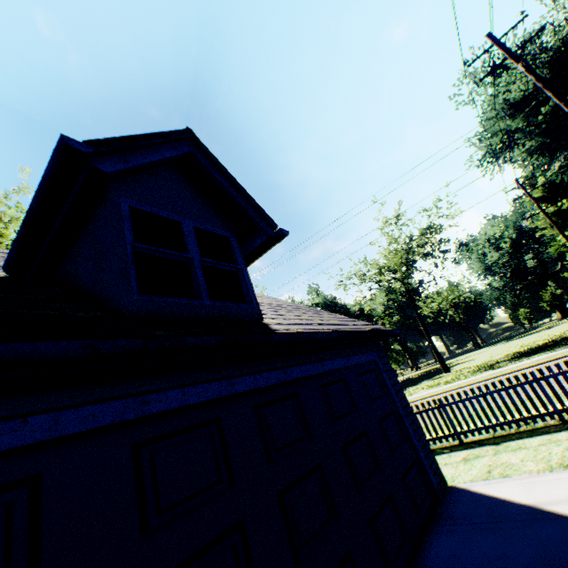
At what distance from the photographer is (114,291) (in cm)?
323

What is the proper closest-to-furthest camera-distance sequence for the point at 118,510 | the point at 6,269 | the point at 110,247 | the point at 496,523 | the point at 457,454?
the point at 118,510 → the point at 110,247 → the point at 6,269 → the point at 496,523 → the point at 457,454

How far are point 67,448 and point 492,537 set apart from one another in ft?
17.9

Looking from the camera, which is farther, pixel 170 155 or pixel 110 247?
pixel 170 155

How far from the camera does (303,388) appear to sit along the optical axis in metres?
4.21

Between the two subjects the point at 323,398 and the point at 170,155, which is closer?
the point at 170,155

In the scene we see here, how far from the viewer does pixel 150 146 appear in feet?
12.4

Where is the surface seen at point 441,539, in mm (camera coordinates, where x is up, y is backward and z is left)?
(-3931, -4375, -2427)

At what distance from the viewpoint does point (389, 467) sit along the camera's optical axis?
485 cm

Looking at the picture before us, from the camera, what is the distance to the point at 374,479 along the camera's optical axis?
439 centimetres

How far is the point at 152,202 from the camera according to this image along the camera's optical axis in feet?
13.3

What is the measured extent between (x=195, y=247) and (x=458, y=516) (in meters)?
6.20

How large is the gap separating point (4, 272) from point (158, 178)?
100 inches

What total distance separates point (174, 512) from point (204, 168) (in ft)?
14.6

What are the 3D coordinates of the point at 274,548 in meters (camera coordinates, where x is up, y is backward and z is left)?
(-2.53, -2.72, 0.09)

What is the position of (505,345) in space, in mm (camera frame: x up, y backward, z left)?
(-10011, -46094, -35939)

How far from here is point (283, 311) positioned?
6609mm

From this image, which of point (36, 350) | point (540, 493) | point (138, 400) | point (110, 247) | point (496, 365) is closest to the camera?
point (36, 350)

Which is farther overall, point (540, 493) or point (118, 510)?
point (540, 493)

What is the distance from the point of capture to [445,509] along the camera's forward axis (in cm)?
513

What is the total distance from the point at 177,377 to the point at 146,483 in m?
0.86

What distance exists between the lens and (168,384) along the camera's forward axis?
2701 millimetres

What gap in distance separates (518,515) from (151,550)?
524 centimetres
